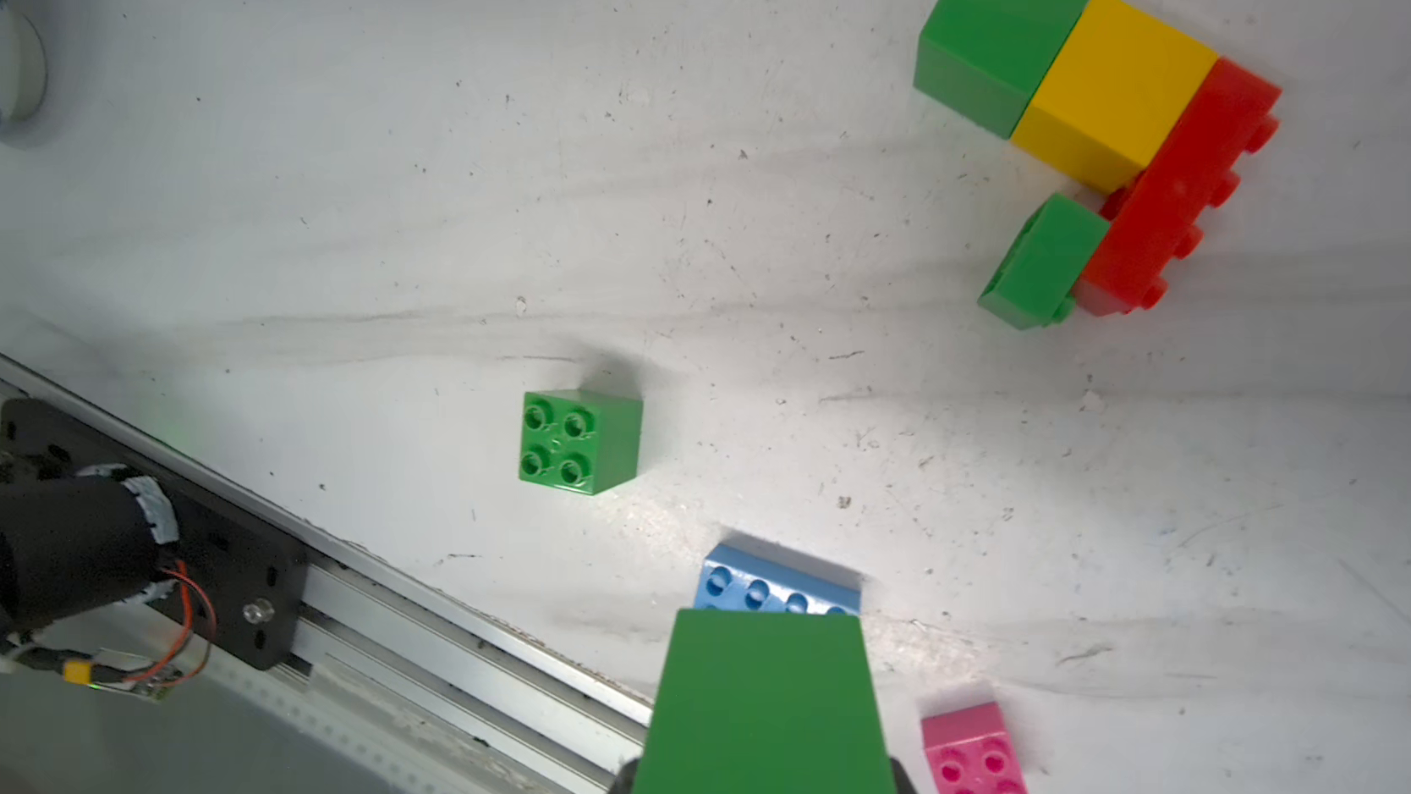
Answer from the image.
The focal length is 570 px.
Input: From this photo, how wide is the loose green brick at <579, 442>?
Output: 4.5 cm
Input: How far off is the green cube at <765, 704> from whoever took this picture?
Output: 8.0 cm
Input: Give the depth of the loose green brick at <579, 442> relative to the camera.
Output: 20.7 cm
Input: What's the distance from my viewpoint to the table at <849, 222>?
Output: 21.5 cm
